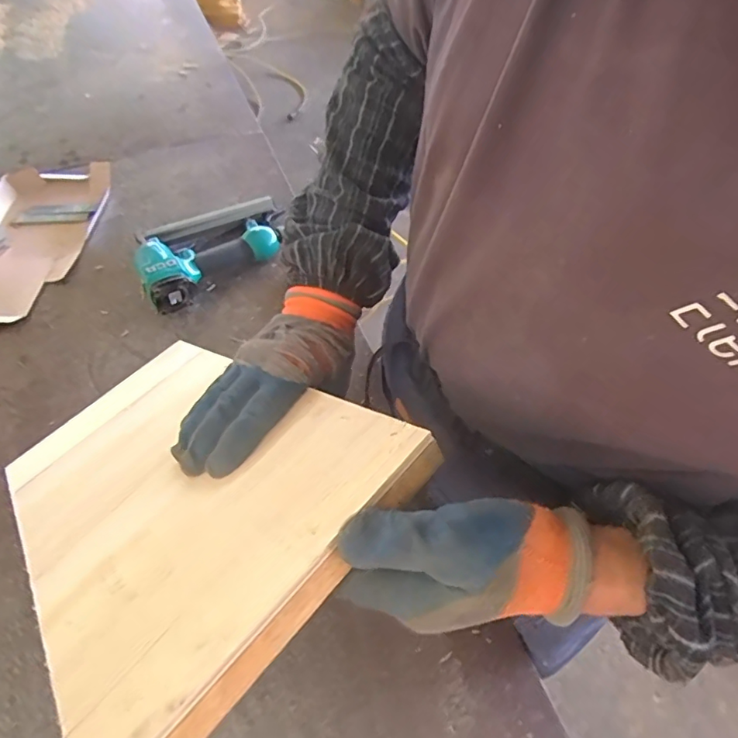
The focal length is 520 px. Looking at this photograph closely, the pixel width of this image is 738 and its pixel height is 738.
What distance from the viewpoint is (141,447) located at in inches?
17.81

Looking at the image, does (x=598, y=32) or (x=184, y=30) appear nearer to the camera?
(x=598, y=32)

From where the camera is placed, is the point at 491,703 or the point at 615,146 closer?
the point at 615,146

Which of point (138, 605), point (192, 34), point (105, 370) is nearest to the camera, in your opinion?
point (138, 605)

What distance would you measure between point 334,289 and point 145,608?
0.879ft

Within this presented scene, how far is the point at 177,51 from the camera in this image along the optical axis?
3.627 feet

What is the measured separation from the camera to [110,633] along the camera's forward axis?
28.7cm

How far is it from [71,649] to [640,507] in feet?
1.058

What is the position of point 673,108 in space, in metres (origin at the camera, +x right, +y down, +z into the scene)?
(0.102, -0.088, 0.177)

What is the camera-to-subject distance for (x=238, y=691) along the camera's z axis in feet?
0.816

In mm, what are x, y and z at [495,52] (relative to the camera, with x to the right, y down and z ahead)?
(60, -150, 245)

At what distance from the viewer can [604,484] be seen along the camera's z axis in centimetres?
32.0

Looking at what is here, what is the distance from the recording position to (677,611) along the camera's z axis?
0.254 meters

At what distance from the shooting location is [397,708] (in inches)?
17.95

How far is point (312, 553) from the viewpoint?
10.63 inches

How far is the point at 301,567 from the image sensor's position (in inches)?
10.48

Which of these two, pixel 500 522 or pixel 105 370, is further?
pixel 105 370

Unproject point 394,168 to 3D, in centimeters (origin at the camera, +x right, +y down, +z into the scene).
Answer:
(2.1, -17.1, 44.1)

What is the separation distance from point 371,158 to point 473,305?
0.198m

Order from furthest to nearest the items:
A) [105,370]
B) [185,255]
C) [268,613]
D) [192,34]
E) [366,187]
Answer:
[192,34] → [185,255] → [105,370] → [366,187] → [268,613]

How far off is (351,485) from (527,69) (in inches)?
8.74

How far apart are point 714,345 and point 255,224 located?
2.158 ft

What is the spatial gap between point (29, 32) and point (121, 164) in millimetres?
618
